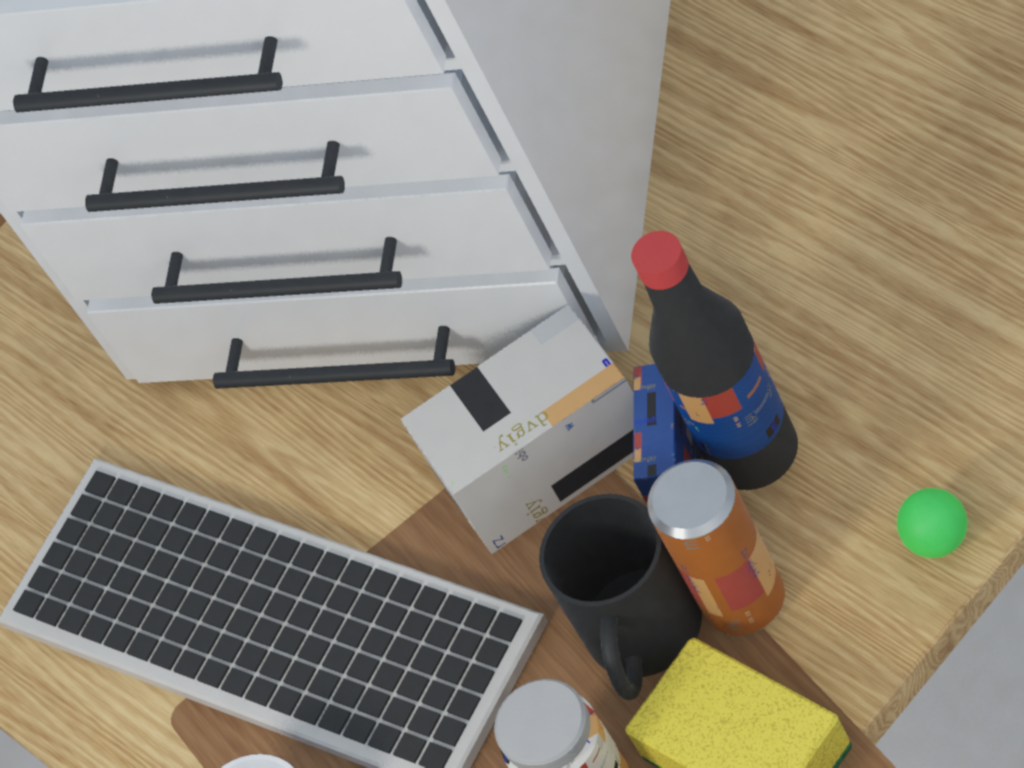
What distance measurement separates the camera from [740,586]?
2.08 m

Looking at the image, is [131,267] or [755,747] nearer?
[755,747]

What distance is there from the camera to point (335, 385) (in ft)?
7.62

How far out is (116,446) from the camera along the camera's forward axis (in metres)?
2.35

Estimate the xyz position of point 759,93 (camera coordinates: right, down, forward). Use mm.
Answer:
(167, -196, 2343)

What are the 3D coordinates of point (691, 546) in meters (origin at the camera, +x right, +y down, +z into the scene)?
(0.105, 0.095, 2.032)

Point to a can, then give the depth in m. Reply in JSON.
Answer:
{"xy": [716, 547], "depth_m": 2.036}

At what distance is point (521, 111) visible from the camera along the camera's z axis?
2079 millimetres

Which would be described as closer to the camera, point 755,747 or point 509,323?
point 755,747

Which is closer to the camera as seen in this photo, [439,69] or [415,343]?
[439,69]

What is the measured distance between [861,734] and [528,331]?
35.5cm

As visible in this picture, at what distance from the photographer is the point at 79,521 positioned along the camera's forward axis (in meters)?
2.31

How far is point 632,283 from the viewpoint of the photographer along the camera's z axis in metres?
2.28

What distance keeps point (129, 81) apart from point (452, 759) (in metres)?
0.46

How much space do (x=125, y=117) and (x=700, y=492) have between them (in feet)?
1.35

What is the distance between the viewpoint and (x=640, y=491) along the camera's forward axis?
214.5 cm

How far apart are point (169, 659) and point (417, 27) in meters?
0.49

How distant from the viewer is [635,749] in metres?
2.11

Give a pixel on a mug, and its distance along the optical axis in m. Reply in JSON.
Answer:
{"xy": [608, 566], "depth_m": 2.160}
